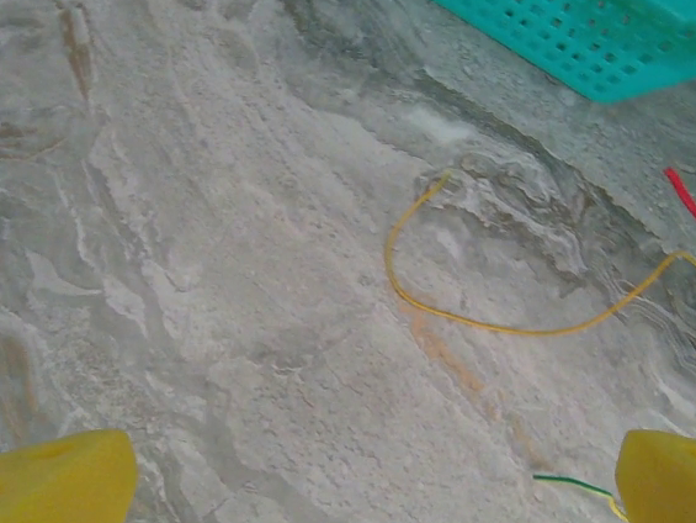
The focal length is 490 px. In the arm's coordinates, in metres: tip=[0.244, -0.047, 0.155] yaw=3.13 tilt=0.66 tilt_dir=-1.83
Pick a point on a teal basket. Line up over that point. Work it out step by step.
Teal basket: at (617, 40)
Spot straight below the gripper: (320, 404)
Error right in the image ≈ 0.125 m
Error up in the image ≈ 0.160 m
Image right, in the arm's axes = (cos(yaw), sin(yaw)) = (cos(3.13), sin(3.13)) = (-1.000, 0.012)
Image up, in the arm's axes = (-sin(yaw), cos(yaw)) = (-0.012, -1.000)
Move = error right × image right + error up × image up = 0.125 × (-1.000, 0.012) + 0.160 × (-0.012, -1.000) = (-0.127, -0.159) m
New position = tip + move = (0.244, -0.047) + (-0.127, -0.159) = (0.117, -0.206) m
Length of the move = √((-0.127)² + (-0.159)²) = 0.203 m
Lined up before the move (within 0.02 m)? 0.203 ≥ 0.02, so no
